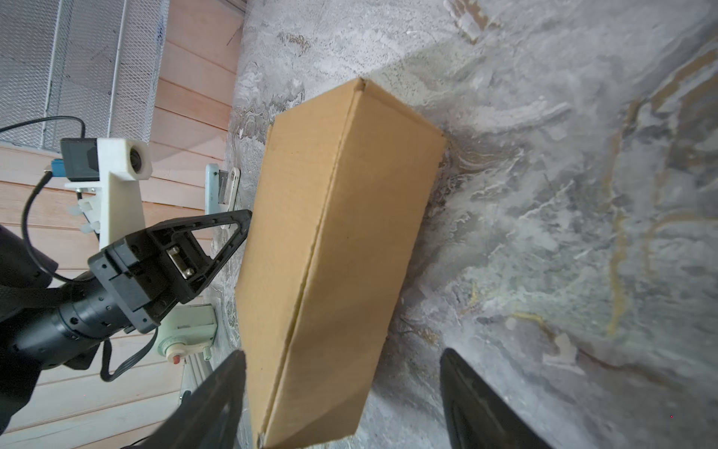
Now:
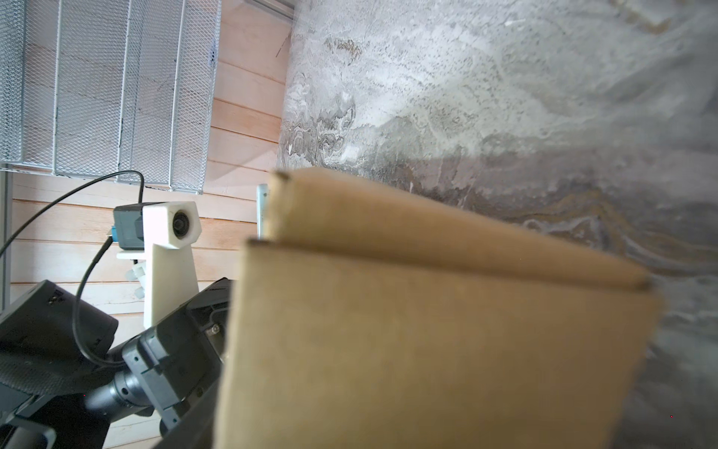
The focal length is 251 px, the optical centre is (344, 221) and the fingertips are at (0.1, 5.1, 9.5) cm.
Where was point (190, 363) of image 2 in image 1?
[154, 277]
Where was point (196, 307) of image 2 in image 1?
[157, 230]
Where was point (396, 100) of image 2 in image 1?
[337, 85]
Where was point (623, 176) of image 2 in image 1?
[459, 123]
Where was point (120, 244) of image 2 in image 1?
[69, 175]
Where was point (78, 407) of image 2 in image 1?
[7, 350]
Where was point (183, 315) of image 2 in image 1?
[144, 235]
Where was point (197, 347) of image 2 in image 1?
[157, 267]
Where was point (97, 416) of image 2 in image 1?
[30, 358]
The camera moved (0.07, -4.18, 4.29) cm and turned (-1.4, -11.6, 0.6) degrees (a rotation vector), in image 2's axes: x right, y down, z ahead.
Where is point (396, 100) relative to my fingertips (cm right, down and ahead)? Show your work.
Same point in image 1: (337, 85)
Lens distortion: small, but non-square pixels can throw off triangulation
Estimated depth ≈ 19.0 cm
Right of the camera ≈ 3.9 cm
Down from the camera ≈ -8.5 cm
From the fingertips = (right, down, depth) - fingertips = (3.9, -8.5, 19.0) - (0.1, 5.1, 9.5) = (3.8, -13.6, 9.5) cm
Between the fingers? no
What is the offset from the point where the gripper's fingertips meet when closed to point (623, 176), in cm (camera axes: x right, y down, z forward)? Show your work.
Same point in image 1: (459, 123)
Lens distortion: small
Corrected for the turn = (459, 123) rotated by (1.4, 11.6, -0.6) degrees = (528, 101)
Shift in x = 528 - 623 = -95 px
Pixels from centre = 528 - 344 = 184 px
Depth = (focal length * move right - pixels from centre * move ahead) / shift = (251 * 0.07 - 184 * 4.29) / (-95) = (17.57 - 789.36) / (-95) = -771.79 / (-95) = 8.1 cm
Right of the camera = (x - centre x) * depth / focal length = (623 - 344) * 8.1 / 251 = 9.0 cm
Down from the camera = (y - centre y) * depth / focal length = (176 - 221) * 8.1 / 251 = -1.5 cm
From the fingertips = (right, down, depth) - fingertips = (9.0, -1.5, 8.1) - (0.1, 5.1, 9.5) = (8.9, -6.6, -1.4) cm
Between the fingers? no
